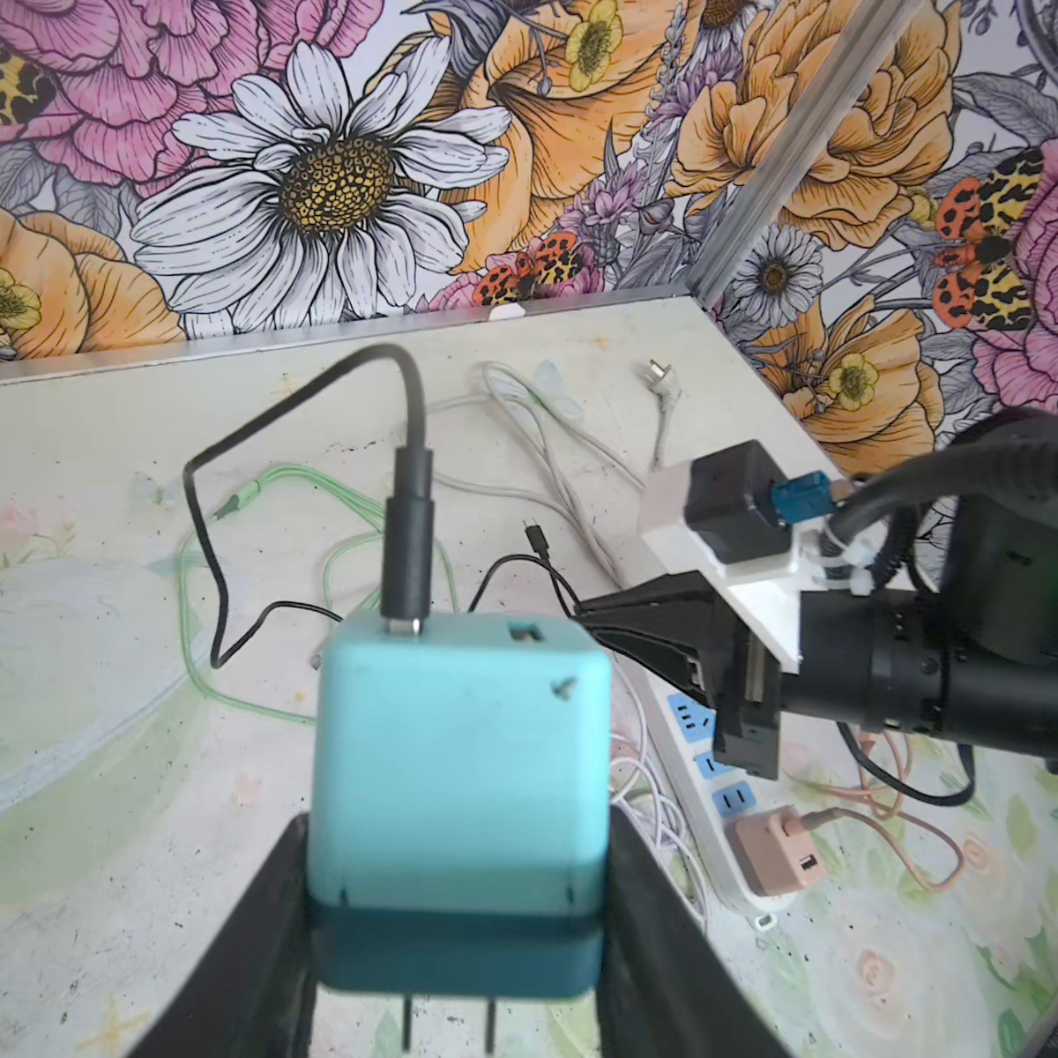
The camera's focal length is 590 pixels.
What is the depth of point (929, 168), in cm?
62.9
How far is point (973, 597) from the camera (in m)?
0.20
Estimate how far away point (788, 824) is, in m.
0.36
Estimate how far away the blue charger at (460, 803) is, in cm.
7.8
